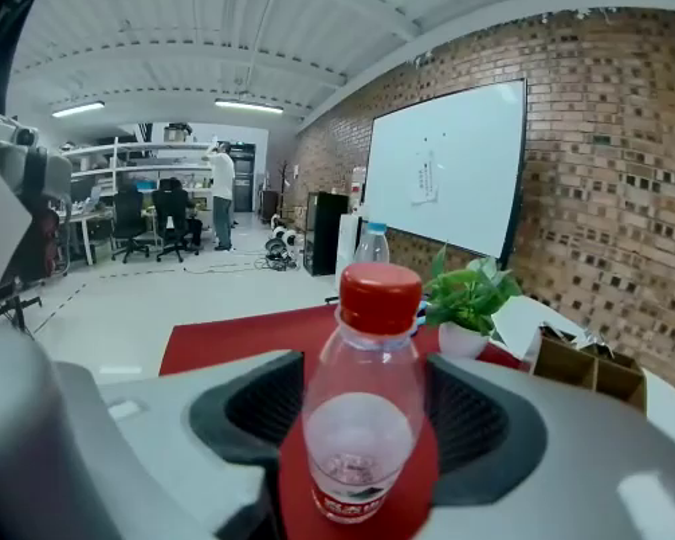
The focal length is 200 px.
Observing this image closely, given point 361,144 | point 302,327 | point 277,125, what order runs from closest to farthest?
1. point 302,327
2. point 361,144
3. point 277,125

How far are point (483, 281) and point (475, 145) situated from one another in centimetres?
93.2

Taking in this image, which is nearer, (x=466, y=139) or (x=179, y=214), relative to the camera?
(x=466, y=139)

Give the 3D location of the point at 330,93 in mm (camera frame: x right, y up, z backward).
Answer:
(-209, 3162, -2913)

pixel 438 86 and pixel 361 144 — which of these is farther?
pixel 361 144

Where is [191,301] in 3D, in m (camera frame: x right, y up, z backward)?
(-1.541, -0.348, -1.936)

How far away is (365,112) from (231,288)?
262.2 cm

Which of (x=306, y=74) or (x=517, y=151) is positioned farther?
(x=306, y=74)

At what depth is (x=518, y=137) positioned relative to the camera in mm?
581

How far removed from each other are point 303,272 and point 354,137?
1920mm

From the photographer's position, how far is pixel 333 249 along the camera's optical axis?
2.706 metres

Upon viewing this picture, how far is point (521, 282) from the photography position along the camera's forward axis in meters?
0.898

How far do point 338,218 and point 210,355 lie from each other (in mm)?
2426

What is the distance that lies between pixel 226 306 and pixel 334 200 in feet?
5.708

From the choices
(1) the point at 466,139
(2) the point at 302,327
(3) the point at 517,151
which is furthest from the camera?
(1) the point at 466,139

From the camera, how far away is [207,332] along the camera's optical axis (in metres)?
0.345

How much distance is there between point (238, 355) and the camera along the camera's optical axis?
1.052ft

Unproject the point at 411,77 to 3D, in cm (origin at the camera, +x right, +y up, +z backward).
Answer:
(64.3, 180.2, -134.0)

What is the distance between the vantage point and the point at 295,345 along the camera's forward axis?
0.362 meters

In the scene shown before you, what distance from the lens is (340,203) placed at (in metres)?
2.516

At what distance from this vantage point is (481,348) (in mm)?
294

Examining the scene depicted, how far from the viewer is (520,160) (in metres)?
0.605

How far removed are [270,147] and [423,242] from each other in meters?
4.633
